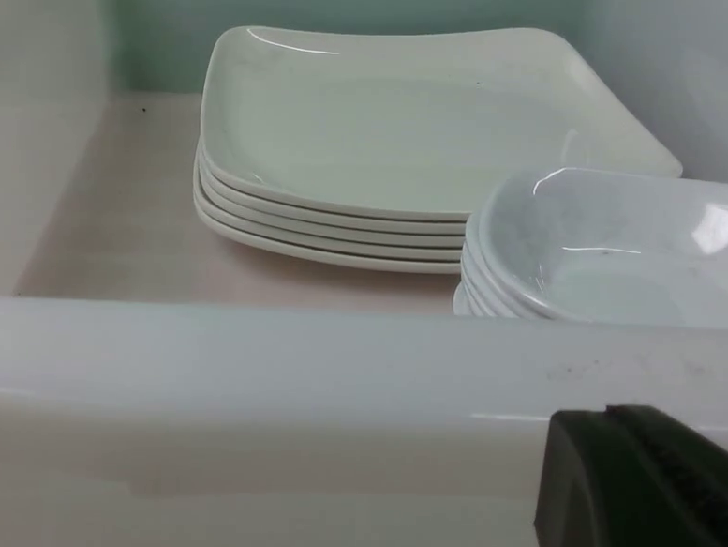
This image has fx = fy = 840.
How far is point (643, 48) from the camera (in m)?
0.496
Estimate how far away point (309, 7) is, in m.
0.560
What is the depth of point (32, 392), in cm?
13.0
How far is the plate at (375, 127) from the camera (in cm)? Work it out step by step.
Physical span ≈ 23.5 cm
Edge pixels: (200, 123), (643, 126)
Span in the image = sqrt((643 - 200)^2 + (126 - 123)^2) = 443 px
Distance from the camera = focal length * physical span / span in the image = 840 * 23.5 / 443 = 44.6 cm
